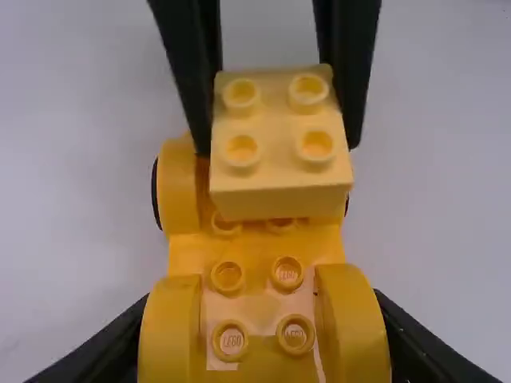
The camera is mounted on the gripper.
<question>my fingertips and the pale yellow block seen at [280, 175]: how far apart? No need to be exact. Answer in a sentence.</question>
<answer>The pale yellow block seen at [280, 175] is located 5 centimetres from the end effector's fingertips.</answer>
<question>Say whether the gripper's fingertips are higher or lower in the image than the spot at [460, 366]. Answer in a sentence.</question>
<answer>In the image, the gripper's fingertips appear higher than the spot at [460, 366].</answer>
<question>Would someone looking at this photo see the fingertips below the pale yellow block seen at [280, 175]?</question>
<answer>Yes.</answer>
